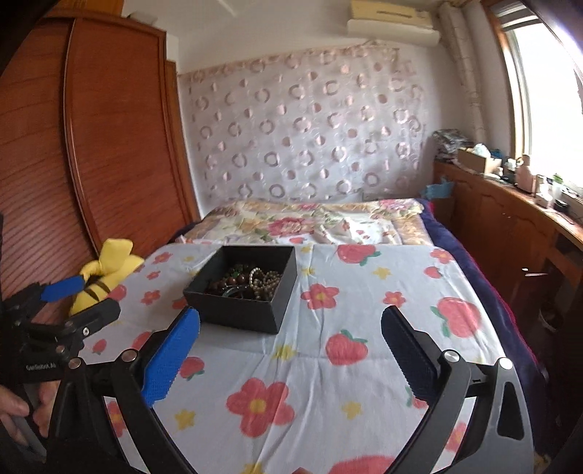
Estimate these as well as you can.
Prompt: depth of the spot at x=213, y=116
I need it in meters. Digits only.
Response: 1.874

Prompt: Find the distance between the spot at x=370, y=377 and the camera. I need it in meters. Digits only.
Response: 0.195

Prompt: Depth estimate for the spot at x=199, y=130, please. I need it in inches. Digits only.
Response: 77.0

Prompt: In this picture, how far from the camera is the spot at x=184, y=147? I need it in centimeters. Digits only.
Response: 203.4

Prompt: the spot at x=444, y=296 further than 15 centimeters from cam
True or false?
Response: true

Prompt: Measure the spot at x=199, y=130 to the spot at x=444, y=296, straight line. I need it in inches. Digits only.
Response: 94.5

